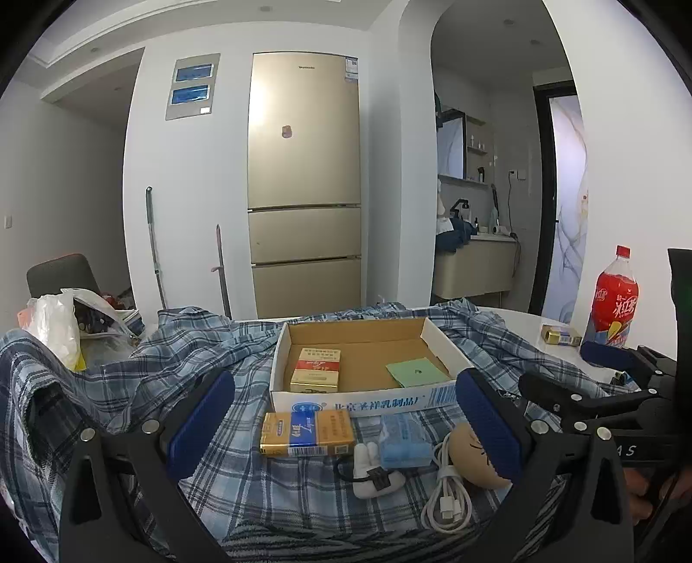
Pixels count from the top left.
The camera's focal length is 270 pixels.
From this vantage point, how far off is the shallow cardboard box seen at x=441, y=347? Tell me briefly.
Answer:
Somewhere near 37.8 centimetres.
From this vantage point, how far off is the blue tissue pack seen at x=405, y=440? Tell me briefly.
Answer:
Somewhere near 19.0 centimetres.
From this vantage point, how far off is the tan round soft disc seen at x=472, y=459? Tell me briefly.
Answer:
Somewhere near 16.4 centimetres.
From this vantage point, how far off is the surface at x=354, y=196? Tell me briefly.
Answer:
Somewhere near 117.9 centimetres.
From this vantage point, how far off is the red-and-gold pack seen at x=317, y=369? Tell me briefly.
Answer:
Somewhere near 32.2 centimetres.
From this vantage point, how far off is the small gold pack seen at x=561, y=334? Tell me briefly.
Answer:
Somewhere near 38.8 centimetres.
